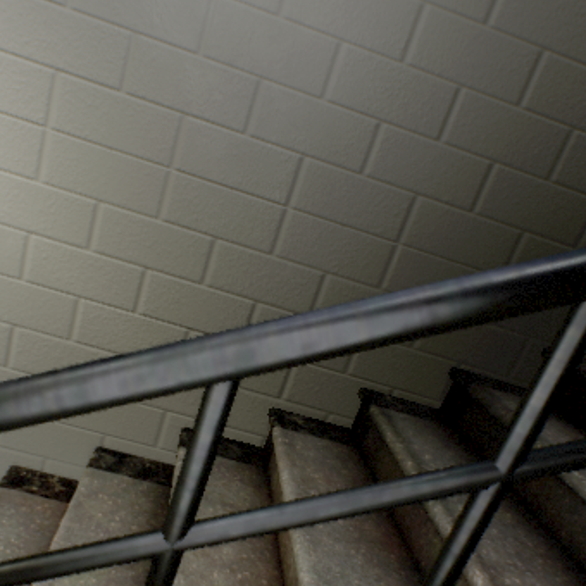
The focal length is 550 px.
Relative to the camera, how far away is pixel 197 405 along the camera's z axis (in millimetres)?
2028

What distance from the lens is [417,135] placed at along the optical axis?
6.35ft

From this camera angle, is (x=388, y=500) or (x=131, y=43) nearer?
(x=388, y=500)

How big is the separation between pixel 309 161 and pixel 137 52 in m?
0.62

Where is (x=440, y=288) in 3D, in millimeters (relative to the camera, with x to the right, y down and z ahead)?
(127, 1, 509)

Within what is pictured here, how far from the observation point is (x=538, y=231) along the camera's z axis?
2052 millimetres

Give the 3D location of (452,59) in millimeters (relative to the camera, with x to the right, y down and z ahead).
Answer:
(473, -688, 1903)

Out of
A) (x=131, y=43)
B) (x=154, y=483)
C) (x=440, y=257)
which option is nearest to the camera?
(x=131, y=43)

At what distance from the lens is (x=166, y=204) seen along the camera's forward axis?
187cm

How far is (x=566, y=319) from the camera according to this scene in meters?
0.54

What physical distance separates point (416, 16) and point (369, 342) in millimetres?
1631

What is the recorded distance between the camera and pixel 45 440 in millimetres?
1982

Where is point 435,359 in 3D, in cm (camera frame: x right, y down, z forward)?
(52, 26, 211)

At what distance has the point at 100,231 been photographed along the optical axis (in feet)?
6.11

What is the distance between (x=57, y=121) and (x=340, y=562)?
5.08 feet

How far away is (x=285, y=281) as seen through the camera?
1976 millimetres

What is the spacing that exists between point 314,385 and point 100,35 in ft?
4.35

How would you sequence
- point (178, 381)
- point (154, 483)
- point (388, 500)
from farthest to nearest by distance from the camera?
point (154, 483)
point (388, 500)
point (178, 381)

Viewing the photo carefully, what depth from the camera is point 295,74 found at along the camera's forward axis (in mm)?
1852

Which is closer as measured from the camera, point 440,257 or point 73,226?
point 73,226

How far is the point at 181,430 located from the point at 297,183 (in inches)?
38.5

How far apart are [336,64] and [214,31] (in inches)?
15.1

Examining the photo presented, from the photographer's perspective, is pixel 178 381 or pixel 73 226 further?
pixel 73 226
